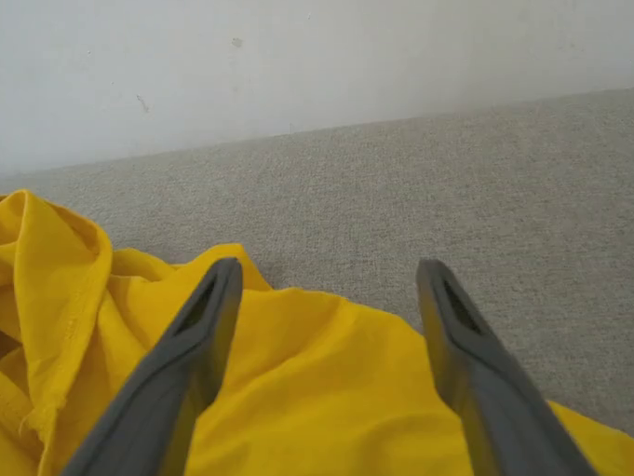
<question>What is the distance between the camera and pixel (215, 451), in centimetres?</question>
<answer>14.9</answer>
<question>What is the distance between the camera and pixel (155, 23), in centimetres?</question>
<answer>42.3</answer>
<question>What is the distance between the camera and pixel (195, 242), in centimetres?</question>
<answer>26.7</answer>
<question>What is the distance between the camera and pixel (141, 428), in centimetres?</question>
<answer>7.0</answer>
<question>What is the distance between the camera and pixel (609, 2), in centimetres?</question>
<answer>36.6</answer>
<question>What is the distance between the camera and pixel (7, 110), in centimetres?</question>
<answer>50.8</answer>
